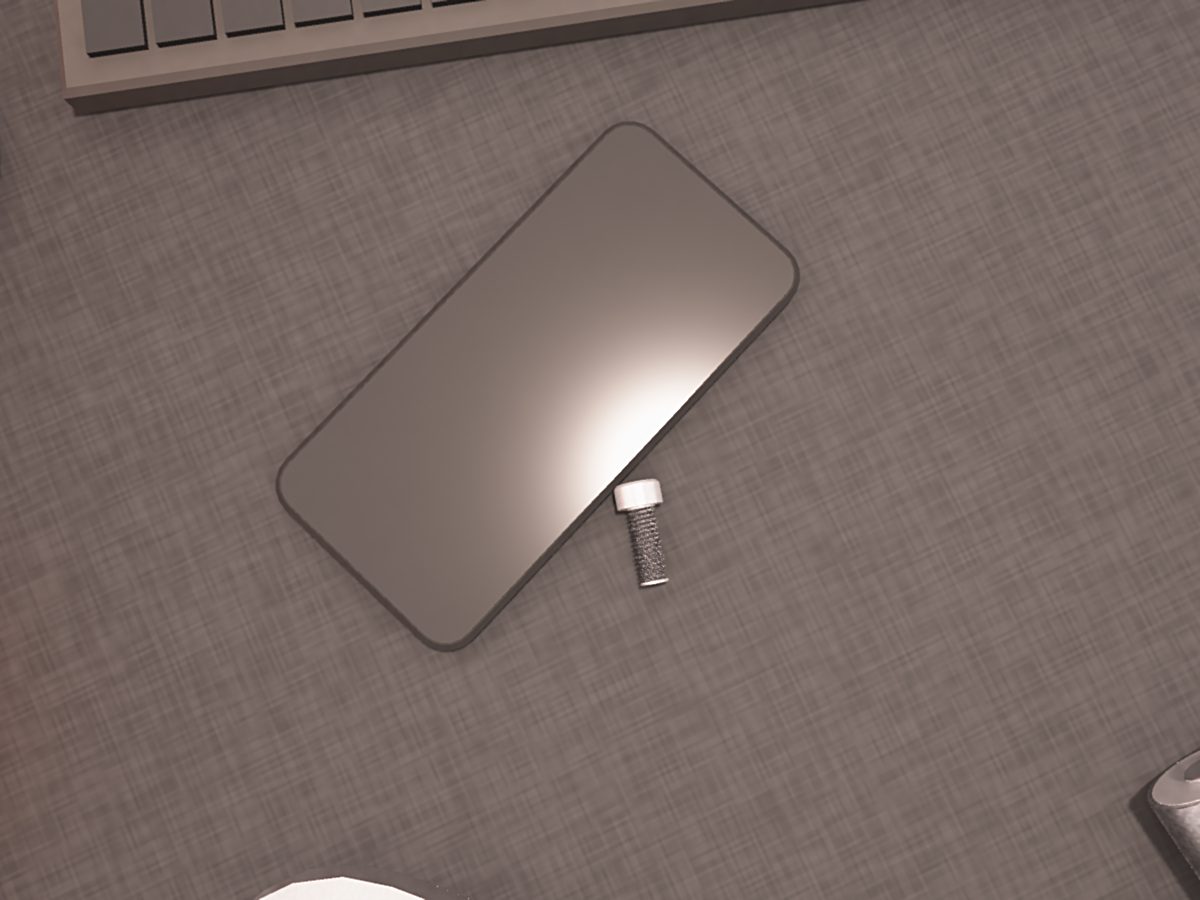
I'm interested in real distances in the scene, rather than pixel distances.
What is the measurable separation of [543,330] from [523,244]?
0.081 feet

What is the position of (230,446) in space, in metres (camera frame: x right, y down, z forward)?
(-0.102, -0.001, 0.321)

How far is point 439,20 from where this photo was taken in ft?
1.052

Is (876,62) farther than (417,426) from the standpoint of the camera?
Yes

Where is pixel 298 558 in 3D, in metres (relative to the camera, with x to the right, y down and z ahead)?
(-0.082, 0.030, 0.317)

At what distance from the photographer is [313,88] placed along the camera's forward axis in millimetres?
333

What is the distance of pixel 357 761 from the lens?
0.311 meters

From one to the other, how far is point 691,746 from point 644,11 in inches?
7.94

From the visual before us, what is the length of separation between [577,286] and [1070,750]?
18.2 cm

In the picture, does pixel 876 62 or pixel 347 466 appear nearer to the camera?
pixel 347 466

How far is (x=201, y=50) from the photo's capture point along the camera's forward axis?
1.050 feet

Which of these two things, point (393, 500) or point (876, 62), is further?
point (876, 62)

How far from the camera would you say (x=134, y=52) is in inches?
12.60

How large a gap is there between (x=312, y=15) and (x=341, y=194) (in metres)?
0.048

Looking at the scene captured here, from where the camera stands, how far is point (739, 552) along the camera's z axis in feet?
1.040

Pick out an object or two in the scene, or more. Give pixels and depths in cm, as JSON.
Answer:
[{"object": "phone", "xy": [537, 384], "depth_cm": 31.4}]

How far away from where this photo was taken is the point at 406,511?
0.310 metres

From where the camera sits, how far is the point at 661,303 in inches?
12.47
